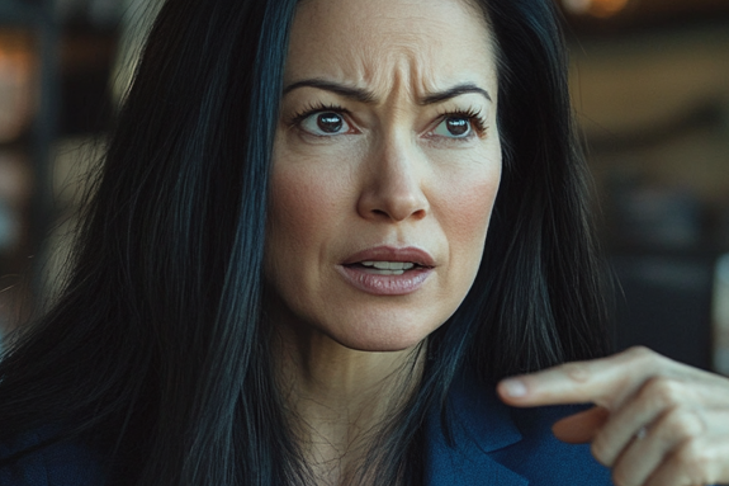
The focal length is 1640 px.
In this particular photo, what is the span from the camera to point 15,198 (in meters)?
5.00

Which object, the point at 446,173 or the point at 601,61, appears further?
the point at 601,61

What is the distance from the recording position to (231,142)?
59.8 inches

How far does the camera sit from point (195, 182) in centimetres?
152

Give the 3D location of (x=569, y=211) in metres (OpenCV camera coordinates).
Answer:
(0.21, -0.03, 1.69)

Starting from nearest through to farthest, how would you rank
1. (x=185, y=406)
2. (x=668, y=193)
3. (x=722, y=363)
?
(x=185, y=406) < (x=722, y=363) < (x=668, y=193)

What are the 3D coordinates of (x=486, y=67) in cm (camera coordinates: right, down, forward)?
(12, -16, 157)

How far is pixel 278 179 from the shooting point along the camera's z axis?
4.84 ft

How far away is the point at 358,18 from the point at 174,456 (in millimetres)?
425

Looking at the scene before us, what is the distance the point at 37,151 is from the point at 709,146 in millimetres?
2388

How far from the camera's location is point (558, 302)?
5.55 feet

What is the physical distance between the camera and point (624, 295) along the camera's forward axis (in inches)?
104

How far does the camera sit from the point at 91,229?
1.62 meters

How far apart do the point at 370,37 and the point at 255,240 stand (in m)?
0.21

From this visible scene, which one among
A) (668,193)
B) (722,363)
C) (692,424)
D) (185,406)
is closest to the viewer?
(692,424)

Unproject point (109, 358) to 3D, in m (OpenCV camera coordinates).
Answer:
(-0.24, 0.11, 1.55)

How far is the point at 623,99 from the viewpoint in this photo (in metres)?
5.88

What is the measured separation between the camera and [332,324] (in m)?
1.46

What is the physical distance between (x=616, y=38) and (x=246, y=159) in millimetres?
4575

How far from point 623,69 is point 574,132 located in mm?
4296

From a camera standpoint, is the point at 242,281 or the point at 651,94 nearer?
the point at 242,281

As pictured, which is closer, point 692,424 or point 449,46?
point 692,424

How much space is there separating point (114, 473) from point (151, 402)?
8 centimetres
